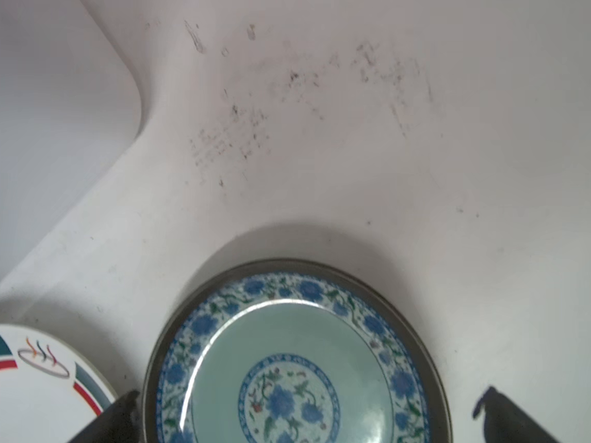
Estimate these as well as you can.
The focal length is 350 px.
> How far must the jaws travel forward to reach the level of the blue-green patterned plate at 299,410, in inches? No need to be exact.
2
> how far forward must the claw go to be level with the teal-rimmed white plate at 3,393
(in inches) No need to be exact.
3
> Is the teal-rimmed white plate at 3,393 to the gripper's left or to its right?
left
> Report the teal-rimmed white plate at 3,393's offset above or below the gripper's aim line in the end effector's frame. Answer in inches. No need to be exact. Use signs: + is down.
4
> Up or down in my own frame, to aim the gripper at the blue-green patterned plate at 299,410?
down
